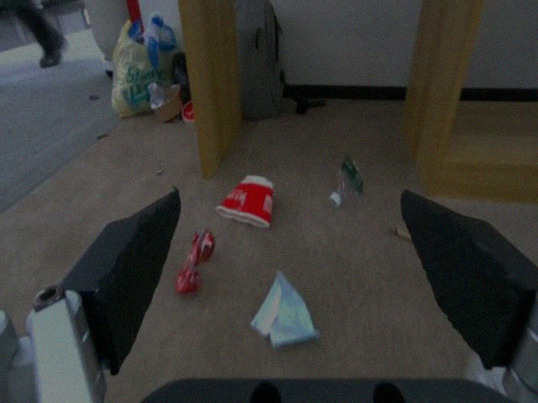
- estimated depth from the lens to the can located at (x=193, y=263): 57.3 centimetres
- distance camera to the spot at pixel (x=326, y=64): 125.7 centimetres
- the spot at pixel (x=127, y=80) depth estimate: 120.8 centimetres
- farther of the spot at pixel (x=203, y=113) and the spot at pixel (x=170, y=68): the spot at pixel (x=170, y=68)
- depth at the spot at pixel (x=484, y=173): 68.6 centimetres
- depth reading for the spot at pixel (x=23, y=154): 106.1 centimetres
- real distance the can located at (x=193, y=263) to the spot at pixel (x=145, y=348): 14.8 centimetres
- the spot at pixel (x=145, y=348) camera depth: 48.7 centimetres
